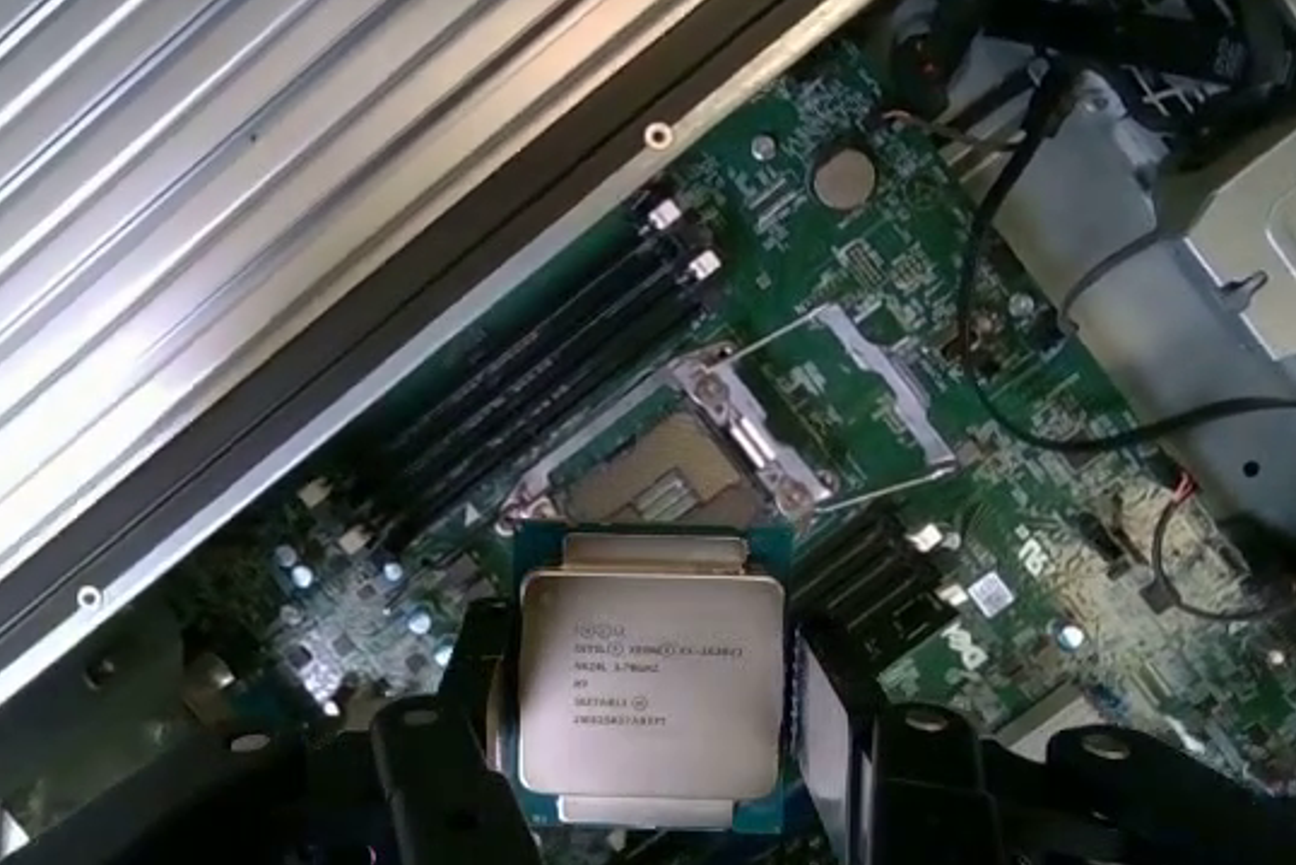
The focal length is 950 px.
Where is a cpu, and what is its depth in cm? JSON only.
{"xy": [649, 685], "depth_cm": 13.7}
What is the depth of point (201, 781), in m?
0.09
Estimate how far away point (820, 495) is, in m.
0.31
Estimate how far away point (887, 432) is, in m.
0.32
